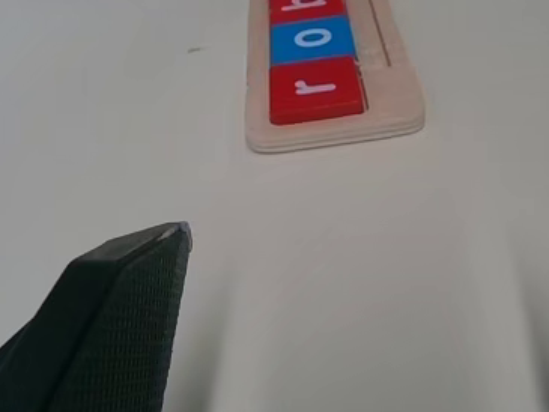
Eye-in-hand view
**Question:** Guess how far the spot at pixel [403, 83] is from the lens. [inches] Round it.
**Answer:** The depth is 9 inches.

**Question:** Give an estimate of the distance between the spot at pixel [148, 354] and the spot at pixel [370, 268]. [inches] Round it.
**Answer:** Best guess: 3 inches.

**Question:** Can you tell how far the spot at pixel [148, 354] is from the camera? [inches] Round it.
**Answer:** It's about 3 inches away.

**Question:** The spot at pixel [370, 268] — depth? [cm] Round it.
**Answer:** Estimated at 16 centimetres.

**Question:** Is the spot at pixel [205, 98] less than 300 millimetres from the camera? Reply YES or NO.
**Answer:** YES

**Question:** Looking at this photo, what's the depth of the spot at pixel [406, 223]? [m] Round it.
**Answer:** About 0.17 metres.

